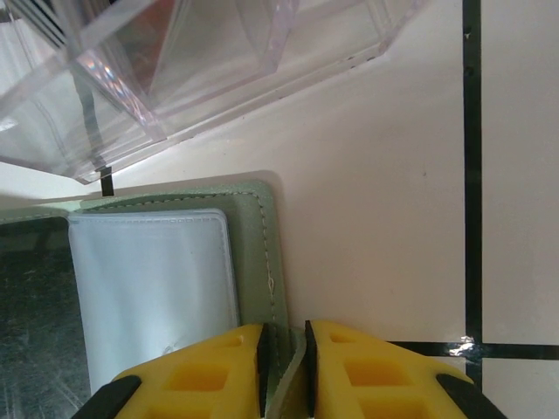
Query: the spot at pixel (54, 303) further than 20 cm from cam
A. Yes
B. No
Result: B
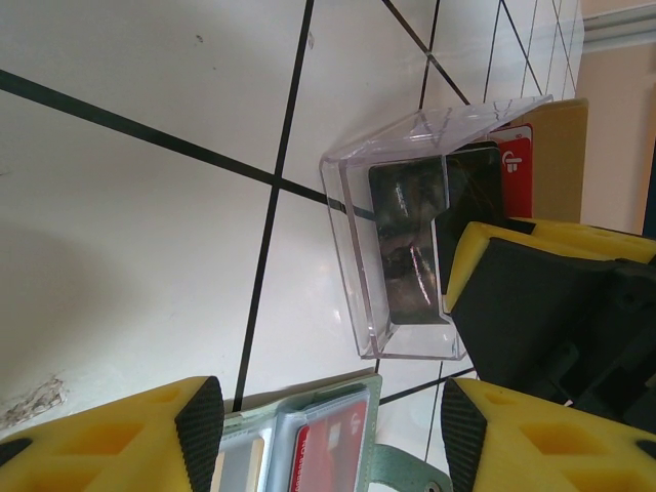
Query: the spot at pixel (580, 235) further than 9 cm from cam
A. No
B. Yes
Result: B
